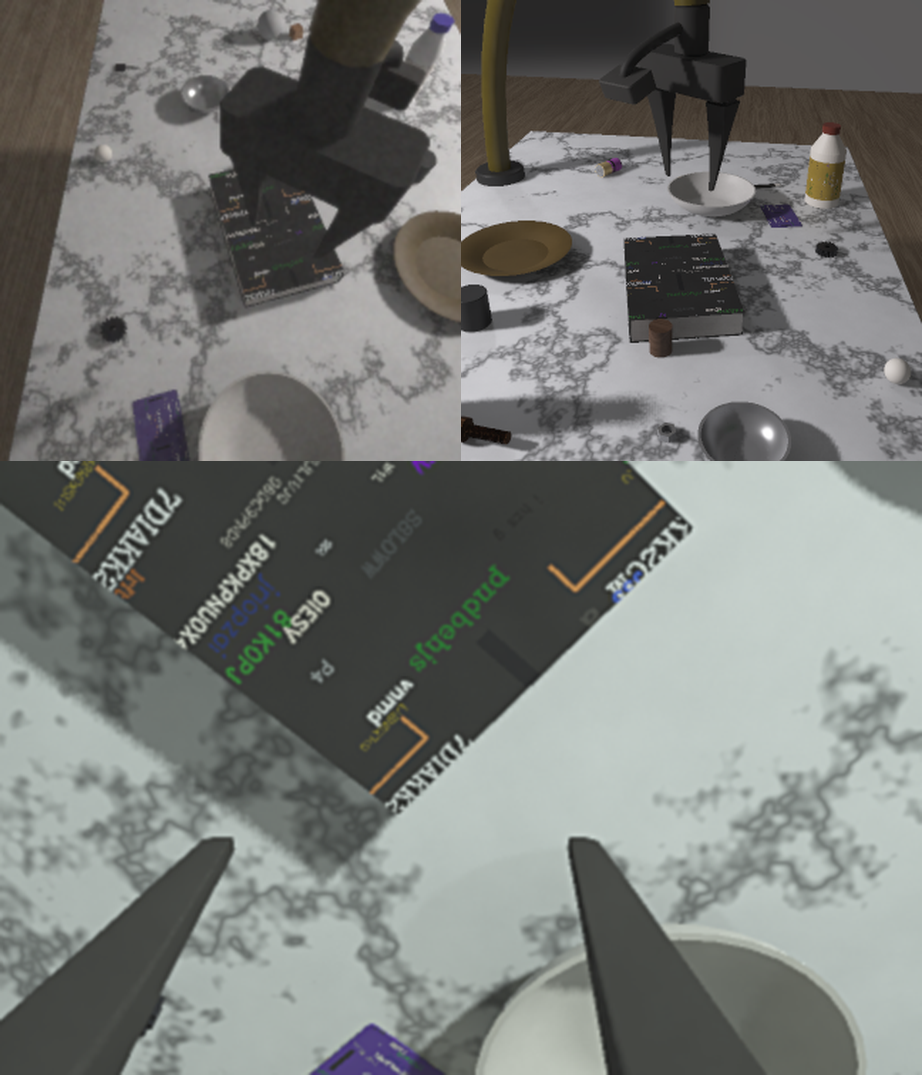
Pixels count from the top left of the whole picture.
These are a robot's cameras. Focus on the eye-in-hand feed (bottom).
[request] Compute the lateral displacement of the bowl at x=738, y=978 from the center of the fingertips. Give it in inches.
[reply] That's 5.0 in to the right.
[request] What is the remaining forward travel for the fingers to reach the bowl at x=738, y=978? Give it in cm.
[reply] Estimated 12.8 cm.
